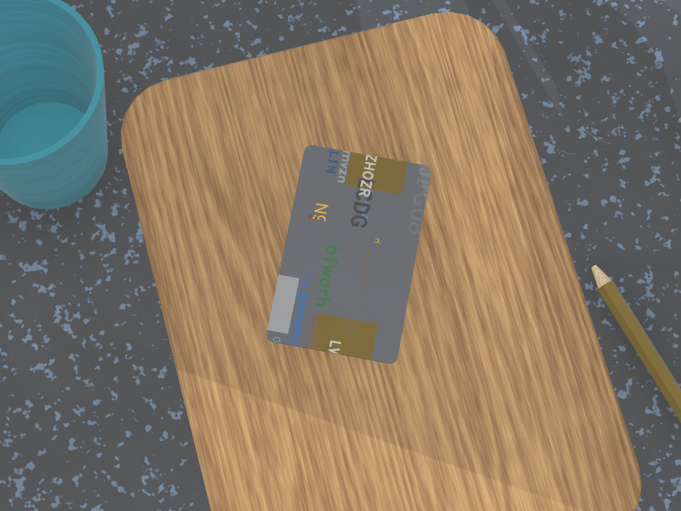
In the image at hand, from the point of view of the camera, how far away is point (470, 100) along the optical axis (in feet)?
2.144

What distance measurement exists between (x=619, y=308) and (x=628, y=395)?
0.043 meters

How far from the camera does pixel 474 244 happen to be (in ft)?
2.087

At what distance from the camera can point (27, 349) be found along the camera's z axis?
77.2cm

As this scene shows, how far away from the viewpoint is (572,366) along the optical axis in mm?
622

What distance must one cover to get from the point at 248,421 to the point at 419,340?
76 millimetres

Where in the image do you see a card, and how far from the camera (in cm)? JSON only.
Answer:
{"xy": [349, 254], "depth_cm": 63.4}

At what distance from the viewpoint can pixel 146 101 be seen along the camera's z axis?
653mm

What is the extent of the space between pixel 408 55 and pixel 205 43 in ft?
0.624

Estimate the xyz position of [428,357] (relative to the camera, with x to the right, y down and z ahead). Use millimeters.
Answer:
(36, 41, 623)

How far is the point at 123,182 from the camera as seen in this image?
79.6 centimetres

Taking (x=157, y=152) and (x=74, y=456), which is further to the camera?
(x=74, y=456)

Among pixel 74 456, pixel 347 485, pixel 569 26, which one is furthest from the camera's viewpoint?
pixel 569 26

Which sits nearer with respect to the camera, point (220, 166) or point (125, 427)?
point (220, 166)

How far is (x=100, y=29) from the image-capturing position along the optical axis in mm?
820

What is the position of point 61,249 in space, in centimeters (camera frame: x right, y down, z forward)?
(-14.2, -0.3, 78.6)

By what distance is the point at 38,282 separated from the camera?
0.782 metres

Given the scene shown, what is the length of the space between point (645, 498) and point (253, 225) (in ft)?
0.835
